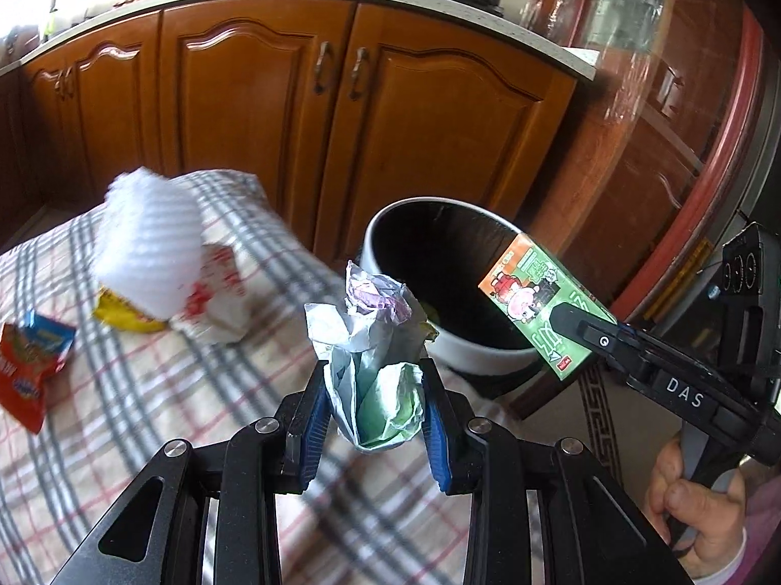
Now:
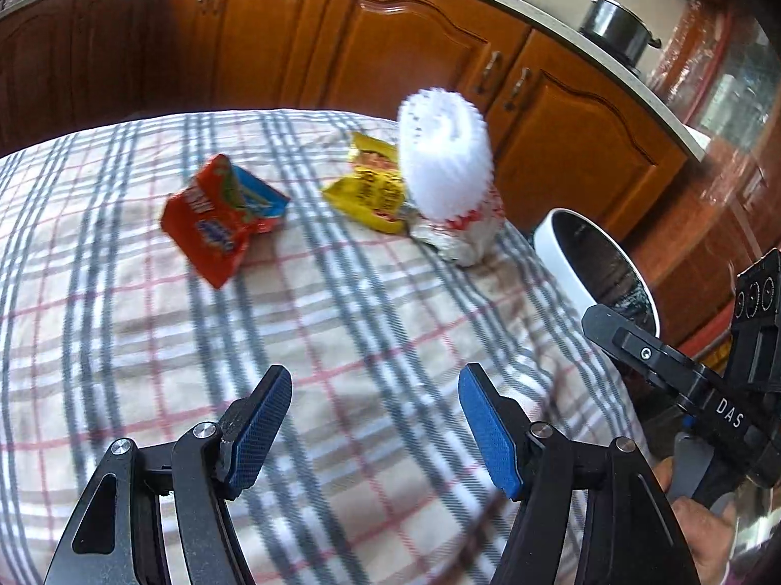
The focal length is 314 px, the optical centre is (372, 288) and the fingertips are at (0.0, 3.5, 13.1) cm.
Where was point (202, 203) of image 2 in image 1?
[8, 366]
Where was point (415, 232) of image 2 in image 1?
[173, 325]
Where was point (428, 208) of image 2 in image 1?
[149, 308]
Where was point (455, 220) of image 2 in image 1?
[189, 306]
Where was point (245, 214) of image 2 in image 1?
[36, 364]
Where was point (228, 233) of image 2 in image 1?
[33, 384]
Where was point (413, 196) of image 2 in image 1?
[133, 301]
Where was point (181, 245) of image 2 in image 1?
[6, 406]
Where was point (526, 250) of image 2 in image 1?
[321, 289]
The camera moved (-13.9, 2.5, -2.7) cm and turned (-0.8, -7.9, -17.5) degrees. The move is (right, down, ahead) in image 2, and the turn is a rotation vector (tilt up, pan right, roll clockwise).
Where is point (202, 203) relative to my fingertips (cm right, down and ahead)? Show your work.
In image 1: (8, 366)
Lens distortion: too large to triangulate
Estimated depth: about 15.0 cm
Right of the camera: about -9.3 cm
Down from the camera: about -4.7 cm
From the fingertips = (right, down, depth) - fingertips = (-9.3, -4.7, 15.0) - (0.0, 3.5, 13.1) = (-9.3, -8.2, 1.9) cm
Between the fingers? no
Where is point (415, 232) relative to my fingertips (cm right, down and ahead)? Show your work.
In image 1: (173, 325)
Lens distortion: too large to triangulate
Estimated depth: about 22.5 cm
Right of the camera = (x - centre x) * depth / focal length = (415 - 372) * 22.5 / 314 = 3.1 cm
Down from the camera = (y - centre y) * depth / focal length = (232 - 288) * 22.5 / 314 = -4.0 cm
From the fingertips = (right, down, depth) - fingertips = (3.1, -4.0, 22.5) - (0.0, 3.5, 13.1) = (3.1, -7.5, 9.4) cm
Between the fingers? no
